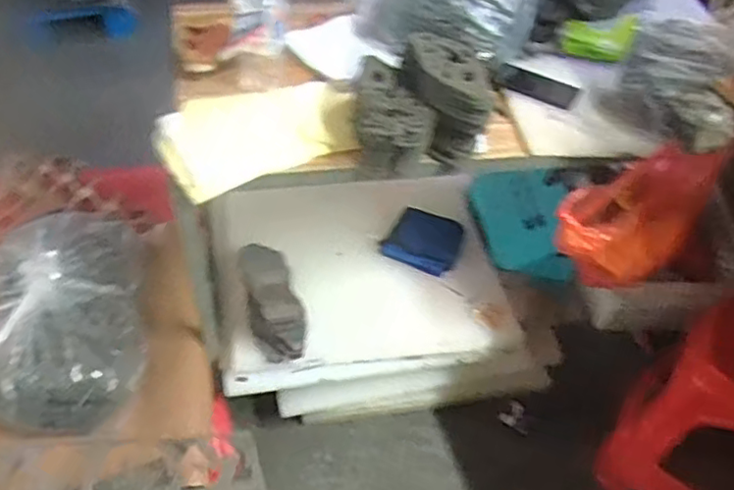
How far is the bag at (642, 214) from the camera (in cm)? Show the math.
Edge pixels: (555, 241), (729, 155)
Physical size ~ 32.5 cm
Size in pixels = sqrt((729 - 555)**2 + (241 - 155)**2) = 194 px
Focal length ~ 640 px
Distance = focal length * physical size / size in pixels = 640 * 32.5 / 194 = 107.2 cm
